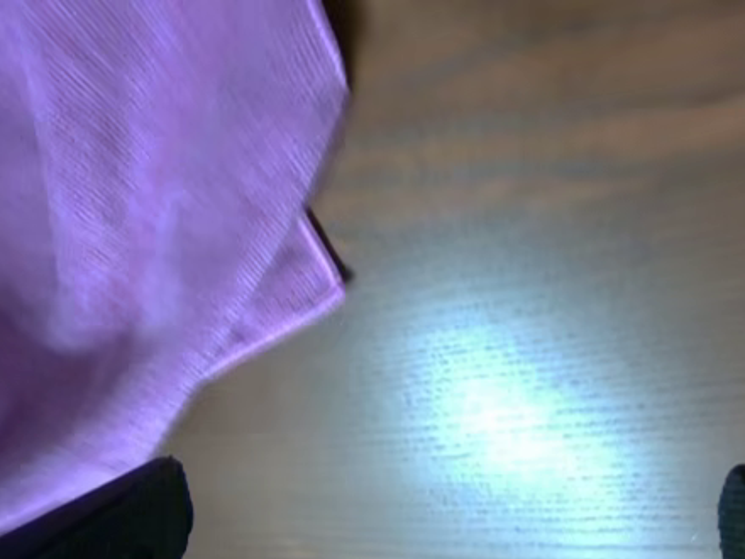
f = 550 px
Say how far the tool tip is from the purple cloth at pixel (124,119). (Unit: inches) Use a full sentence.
From the fingertips, the distance to the purple cloth at pixel (124,119) comes to 8.3 inches.
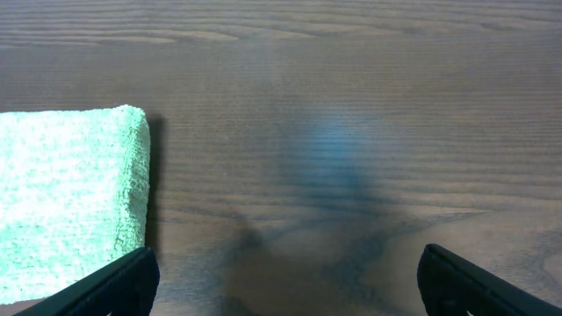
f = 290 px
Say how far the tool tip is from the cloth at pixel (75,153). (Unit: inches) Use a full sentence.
From the fingertips, the distance to the cloth at pixel (75,153) comes to 5.9 inches.
